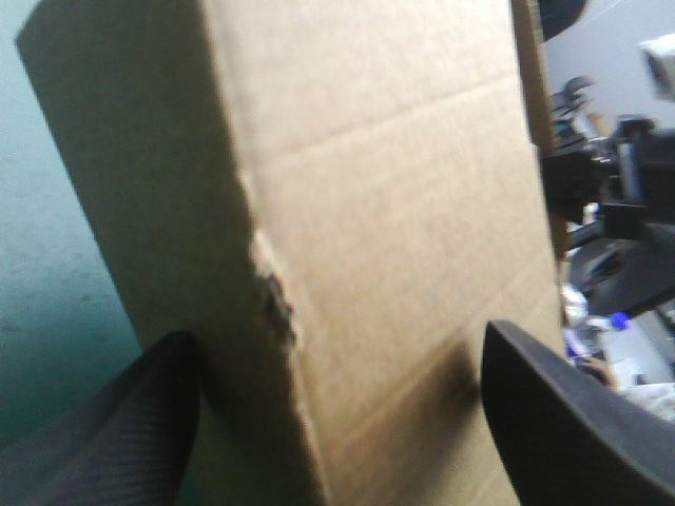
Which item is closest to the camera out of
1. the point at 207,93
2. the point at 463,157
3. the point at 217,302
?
the point at 207,93

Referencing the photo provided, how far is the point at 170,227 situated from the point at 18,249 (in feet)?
0.839

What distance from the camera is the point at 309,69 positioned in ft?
0.300

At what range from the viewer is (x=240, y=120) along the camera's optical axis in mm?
80

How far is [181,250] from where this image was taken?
0.350 feet

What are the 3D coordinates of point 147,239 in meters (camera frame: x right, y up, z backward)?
(-0.043, -0.003, -0.120)

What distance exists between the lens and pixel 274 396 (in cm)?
9.6

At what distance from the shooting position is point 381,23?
10.6 cm

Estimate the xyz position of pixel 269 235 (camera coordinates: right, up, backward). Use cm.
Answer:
(-1.0, -0.1, -8.4)

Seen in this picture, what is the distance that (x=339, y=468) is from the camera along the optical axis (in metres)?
0.096

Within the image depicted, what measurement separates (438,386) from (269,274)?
0.183 feet

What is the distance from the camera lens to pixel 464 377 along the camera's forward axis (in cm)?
12.7

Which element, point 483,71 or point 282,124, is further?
point 483,71

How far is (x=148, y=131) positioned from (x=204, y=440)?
0.275 feet

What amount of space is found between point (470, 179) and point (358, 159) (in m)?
0.044

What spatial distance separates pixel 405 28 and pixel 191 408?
3.68 inches

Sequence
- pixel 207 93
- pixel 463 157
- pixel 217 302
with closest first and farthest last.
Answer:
pixel 207 93 → pixel 217 302 → pixel 463 157

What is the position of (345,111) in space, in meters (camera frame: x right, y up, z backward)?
(0.002, 0.022, -0.098)

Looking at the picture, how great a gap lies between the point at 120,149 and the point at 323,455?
0.248ft

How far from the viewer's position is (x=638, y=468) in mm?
63

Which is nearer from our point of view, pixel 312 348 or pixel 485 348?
pixel 312 348

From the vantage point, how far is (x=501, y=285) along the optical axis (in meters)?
0.144
